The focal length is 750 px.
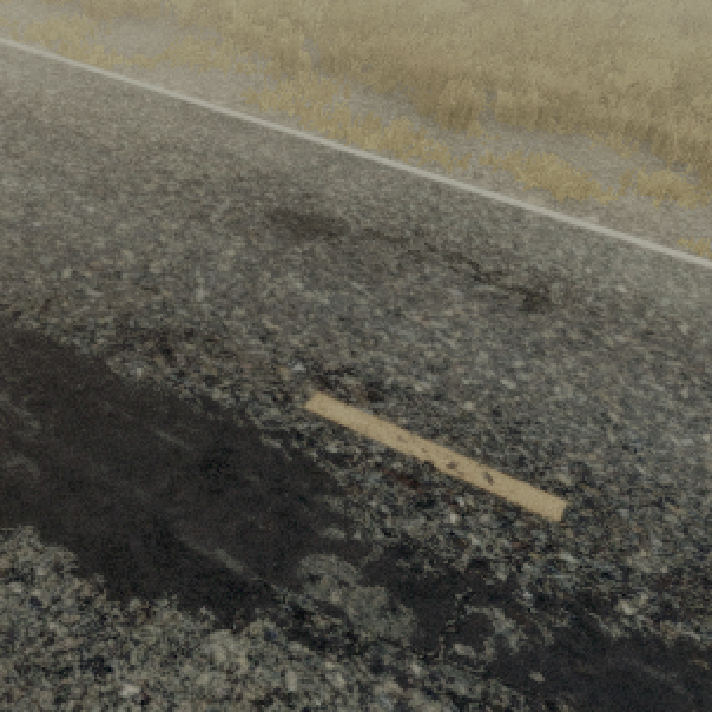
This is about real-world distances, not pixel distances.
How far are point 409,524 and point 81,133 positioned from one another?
504cm

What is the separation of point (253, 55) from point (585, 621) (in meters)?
8.35

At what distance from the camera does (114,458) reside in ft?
12.6

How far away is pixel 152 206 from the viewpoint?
5985 mm

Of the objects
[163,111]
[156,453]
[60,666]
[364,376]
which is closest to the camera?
[60,666]

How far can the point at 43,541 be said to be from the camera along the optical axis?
3348 millimetres

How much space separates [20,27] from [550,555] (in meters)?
9.28

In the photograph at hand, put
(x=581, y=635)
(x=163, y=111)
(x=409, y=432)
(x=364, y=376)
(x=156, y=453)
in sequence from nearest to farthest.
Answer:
(x=581, y=635) < (x=156, y=453) < (x=409, y=432) < (x=364, y=376) < (x=163, y=111)

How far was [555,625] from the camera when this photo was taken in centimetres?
355

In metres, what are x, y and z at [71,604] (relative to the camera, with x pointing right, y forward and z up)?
(-1.28, 3.13, -1.12)

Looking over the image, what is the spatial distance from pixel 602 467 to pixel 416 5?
357 inches

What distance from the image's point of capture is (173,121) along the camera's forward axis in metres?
7.48

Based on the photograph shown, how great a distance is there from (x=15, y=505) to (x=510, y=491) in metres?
2.59

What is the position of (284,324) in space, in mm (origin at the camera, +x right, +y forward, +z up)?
(-504, 5028, 191)

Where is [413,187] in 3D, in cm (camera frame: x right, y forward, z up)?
(45, 716, 147)

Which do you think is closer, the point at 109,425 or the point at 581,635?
the point at 581,635

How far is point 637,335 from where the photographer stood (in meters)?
5.69

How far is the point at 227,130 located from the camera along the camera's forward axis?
7519mm

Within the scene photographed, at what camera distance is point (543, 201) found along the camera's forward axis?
304 inches

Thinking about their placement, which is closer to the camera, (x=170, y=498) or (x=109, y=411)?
(x=170, y=498)

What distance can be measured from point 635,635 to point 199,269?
11.6 ft

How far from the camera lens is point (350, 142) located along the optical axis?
7.96 m

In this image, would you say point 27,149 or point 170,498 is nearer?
point 170,498
